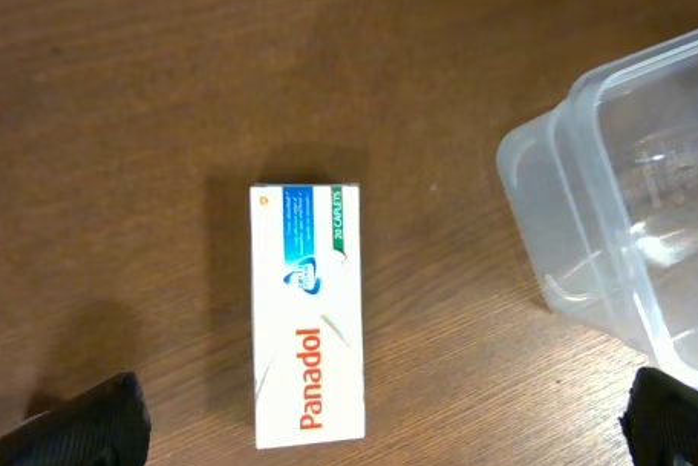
[request] Along whichever side is longest, how long is the box at (306, 311)?
(1) 119 millimetres
(2) 68 millimetres
[reply] 1
[request] For a two-finger grasp, how wide is the box at (306, 311)?
(1) 6 millimetres
(2) 25 millimetres
(3) 12 millimetres
(4) 50 millimetres
[reply] 4
[request] For this image, determine the depth of the box at (306, 311).
(1) 231 millimetres
(2) 452 millimetres
[reply] 1
